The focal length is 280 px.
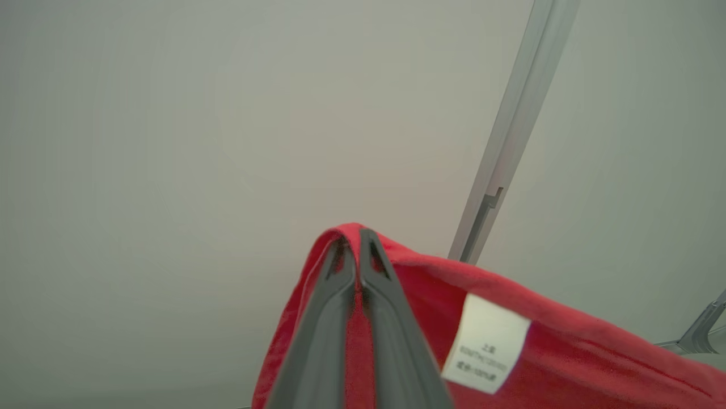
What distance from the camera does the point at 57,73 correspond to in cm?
22.7

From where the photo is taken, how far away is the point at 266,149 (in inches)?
12.60

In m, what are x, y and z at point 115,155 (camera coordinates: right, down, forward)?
(-0.254, -0.065, 0.278)

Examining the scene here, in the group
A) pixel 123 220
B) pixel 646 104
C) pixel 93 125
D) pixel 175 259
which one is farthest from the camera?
pixel 646 104

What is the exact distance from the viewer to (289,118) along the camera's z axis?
1.026 ft

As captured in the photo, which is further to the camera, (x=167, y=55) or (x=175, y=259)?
(x=175, y=259)

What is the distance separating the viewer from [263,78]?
290mm

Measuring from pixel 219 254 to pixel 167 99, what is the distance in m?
0.187

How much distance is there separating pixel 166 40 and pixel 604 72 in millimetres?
529

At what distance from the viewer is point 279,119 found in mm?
311

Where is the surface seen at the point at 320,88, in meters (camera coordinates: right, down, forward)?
(-0.048, -0.144, 0.308)

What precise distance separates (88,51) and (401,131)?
12.71 inches

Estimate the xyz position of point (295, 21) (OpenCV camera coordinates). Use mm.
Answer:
(-69, -197, 275)

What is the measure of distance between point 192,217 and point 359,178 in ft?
0.679

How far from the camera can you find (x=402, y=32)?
0.995ft

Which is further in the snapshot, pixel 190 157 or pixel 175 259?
pixel 175 259

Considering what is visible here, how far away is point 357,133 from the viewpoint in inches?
13.40

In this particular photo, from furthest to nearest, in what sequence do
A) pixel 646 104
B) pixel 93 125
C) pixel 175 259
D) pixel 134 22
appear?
pixel 646 104
pixel 175 259
pixel 93 125
pixel 134 22

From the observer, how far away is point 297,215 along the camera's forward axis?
365 mm

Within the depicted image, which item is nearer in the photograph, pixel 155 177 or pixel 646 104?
pixel 155 177

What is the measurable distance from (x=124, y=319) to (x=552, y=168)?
65.2 centimetres

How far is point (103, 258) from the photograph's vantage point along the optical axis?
1.058ft

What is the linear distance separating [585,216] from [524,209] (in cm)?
12.3
